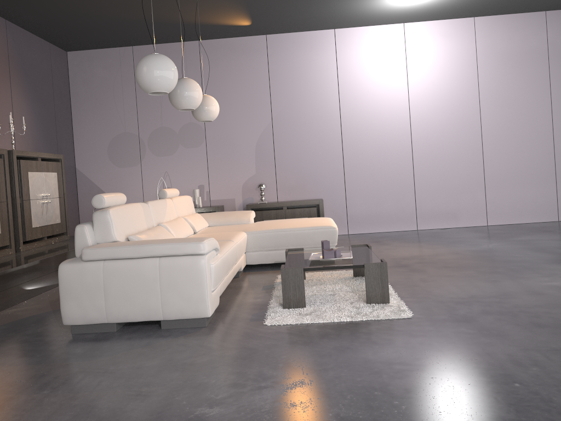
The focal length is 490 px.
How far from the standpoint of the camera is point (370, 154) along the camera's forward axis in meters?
7.06

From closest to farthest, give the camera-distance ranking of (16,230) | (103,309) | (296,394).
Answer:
(296,394)
(103,309)
(16,230)

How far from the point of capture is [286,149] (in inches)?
280

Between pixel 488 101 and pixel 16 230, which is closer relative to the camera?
pixel 16 230

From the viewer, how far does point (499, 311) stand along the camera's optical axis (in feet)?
9.46

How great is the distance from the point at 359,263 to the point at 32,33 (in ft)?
18.0

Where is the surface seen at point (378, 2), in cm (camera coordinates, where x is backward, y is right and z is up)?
(-608, 123, 231)

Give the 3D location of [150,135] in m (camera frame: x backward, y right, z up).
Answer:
(-7.22, -1.93, 0.76)

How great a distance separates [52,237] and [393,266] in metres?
4.09

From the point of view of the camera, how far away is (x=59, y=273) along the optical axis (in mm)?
2985

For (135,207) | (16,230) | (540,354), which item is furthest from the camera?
(16,230)

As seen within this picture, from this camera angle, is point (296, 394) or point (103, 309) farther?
point (103, 309)

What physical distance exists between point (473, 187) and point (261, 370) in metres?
5.62

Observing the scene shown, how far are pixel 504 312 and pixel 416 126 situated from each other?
4514mm

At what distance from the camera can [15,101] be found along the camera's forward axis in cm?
586

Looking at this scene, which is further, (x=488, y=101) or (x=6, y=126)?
(x=488, y=101)

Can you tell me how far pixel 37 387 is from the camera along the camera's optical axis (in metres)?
2.21

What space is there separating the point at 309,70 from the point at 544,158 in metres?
3.60

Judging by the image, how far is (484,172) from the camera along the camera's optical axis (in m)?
7.00

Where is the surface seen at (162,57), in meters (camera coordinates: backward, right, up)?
(-3.47, -0.84, 0.92)

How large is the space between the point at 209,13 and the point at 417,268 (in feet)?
13.1

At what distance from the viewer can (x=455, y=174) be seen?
7.01m

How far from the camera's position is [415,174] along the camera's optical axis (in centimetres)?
704
